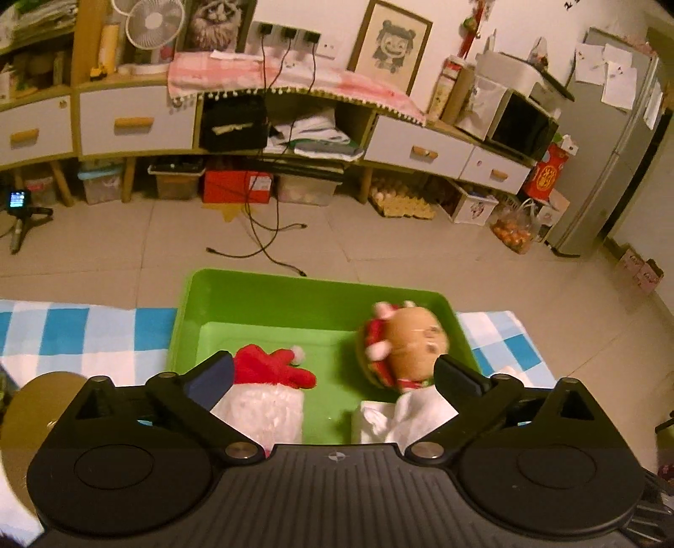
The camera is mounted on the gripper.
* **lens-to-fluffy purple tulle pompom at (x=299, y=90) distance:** not in this picture
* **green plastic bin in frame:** true
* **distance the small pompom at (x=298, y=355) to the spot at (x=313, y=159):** 82.9cm
